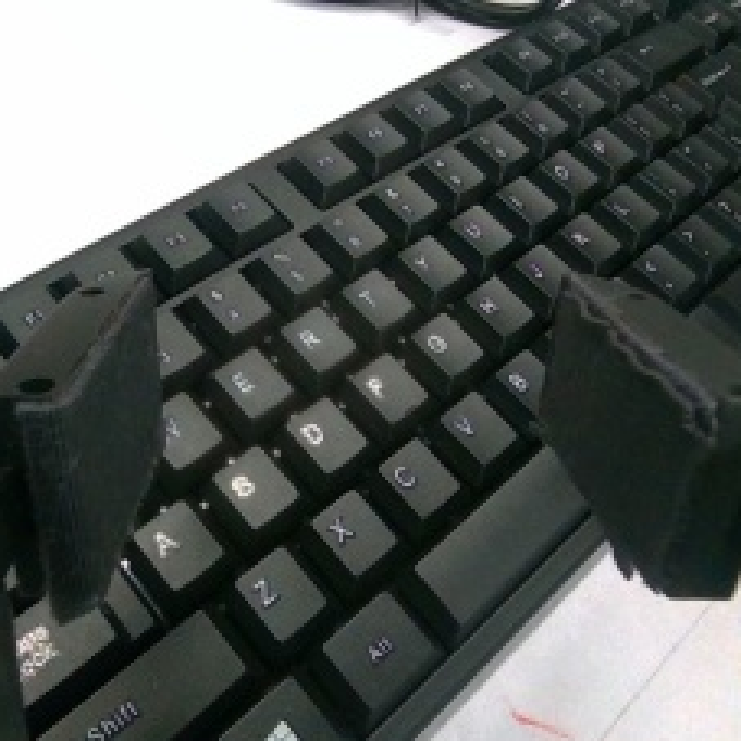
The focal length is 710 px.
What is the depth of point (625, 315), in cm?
9.4
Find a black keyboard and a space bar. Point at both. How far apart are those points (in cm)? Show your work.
Black keyboard: pixel (644, 148), depth ≈ 20.9 cm
Space bar: pixel (471, 569), depth ≈ 14.1 cm
Gap across the image ≈ 12.7 cm
Depth gap = 20.9 - 14.1 = 6.8 cm
Straight-line distance = sqrt(gap across the image^2 + depth gap^2) = sqrt(12.7^2 + 6.8^2) = 14.4 cm
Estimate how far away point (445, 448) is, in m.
0.155
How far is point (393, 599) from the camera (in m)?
0.136
